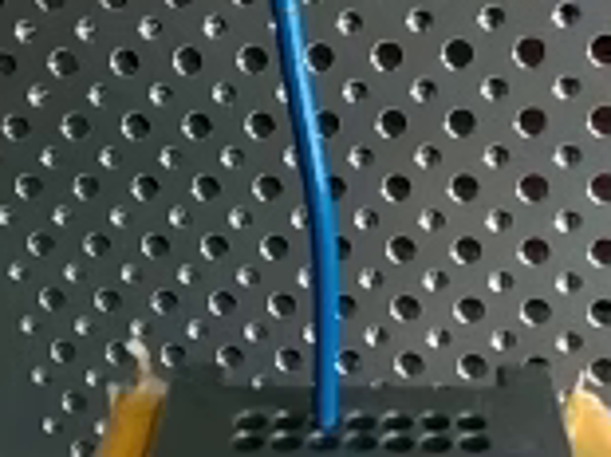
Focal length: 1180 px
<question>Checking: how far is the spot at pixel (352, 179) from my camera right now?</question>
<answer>35.5 cm</answer>
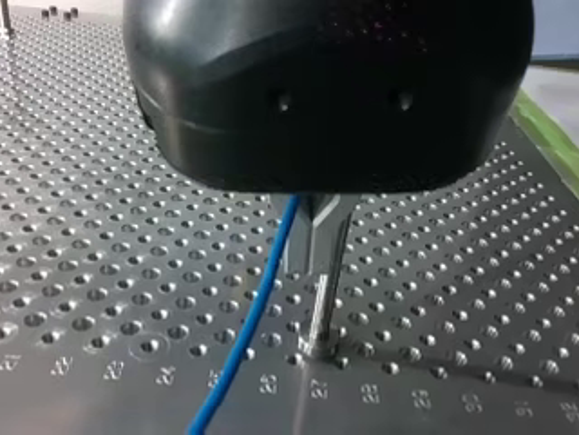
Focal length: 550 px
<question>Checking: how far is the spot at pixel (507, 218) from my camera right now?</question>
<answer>35.8 cm</answer>
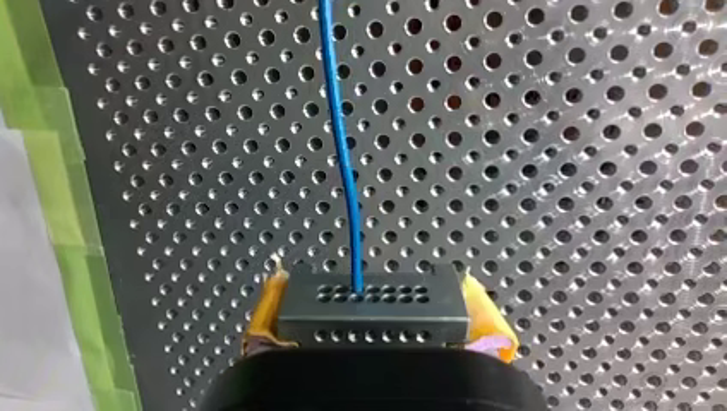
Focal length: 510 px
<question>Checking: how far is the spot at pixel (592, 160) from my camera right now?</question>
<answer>27.8 cm</answer>
